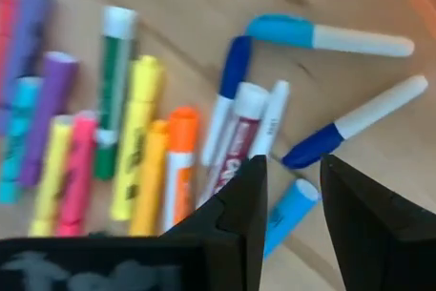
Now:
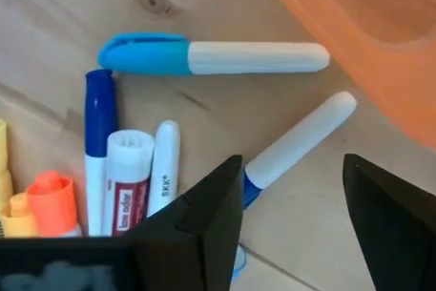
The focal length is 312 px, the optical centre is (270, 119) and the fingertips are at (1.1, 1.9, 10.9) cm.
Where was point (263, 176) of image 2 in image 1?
[347, 129]
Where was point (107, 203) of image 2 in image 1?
[227, 132]
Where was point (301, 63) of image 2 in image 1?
[394, 50]
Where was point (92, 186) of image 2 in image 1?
[216, 119]
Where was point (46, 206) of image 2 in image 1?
[180, 128]
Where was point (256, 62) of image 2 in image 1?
[361, 44]
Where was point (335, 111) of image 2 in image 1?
[411, 88]
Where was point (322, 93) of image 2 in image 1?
[404, 73]
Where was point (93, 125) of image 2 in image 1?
[229, 74]
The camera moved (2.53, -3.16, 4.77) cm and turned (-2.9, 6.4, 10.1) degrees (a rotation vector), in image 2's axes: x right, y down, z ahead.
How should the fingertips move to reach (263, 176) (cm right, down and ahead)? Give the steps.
Match in image 1: (347, 129)
Lens distortion: small
With the camera's turn undone = (347, 129) rotated by (2.9, -6.4, -10.1) degrees = (310, 103)
Shift in y = 103 - 176 = -73 px
Pixels from centre = 103 - 119 = -16 px
Depth = (focal length * move down - pixels from centre * move ahead) / shift = (312 * (-3.16) - (-16) * 4.77) / (-73) = (-985.92 - (-76.32)) / (-73) = -909.6 / (-73) = 12.5 cm
Right of the camera = (x - centre x) * depth / focal length = (263 - 270) * 12.5 / 312 = -0.3 cm
Down from the camera = (y - centre y) * depth / focal length = (176 - 119) * 12.5 / 312 = 2.3 cm
Offset = (right, down, depth) - fingertips = (-0.3, 2.3, 12.5) - (1.1, 1.9, 10.9) = (-1.4, 0.4, 1.6) cm
Between the fingers? maybe
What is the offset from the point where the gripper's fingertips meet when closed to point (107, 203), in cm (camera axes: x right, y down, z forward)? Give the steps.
Match in image 1: (227, 132)
Lens distortion: small
With the camera's turn undone = (227, 132) rotated by (2.9, -6.4, -10.1) degrees = (193, 127)
Shift in x = 193 - 107 = 86 px
Pixels from centre = 193 - 270 = -77 px
Depth = (focal length * move right - pixels from centre * move ahead) / shift = (312 * 2.53 - (-77) * 4.77) / 86 = (789.36 - (-367.29)) / 86 = 1156.65 / 86 = 13.4 cm
Right of the camera: about -7.1 cm
Down from the camera: about 3.7 cm
Offset = (right, down, depth) - fingertips = (-7.1, 3.7, 13.4) - (1.1, 1.9, 10.9) = (-8.2, 1.8, 2.5) cm
Between the fingers? no
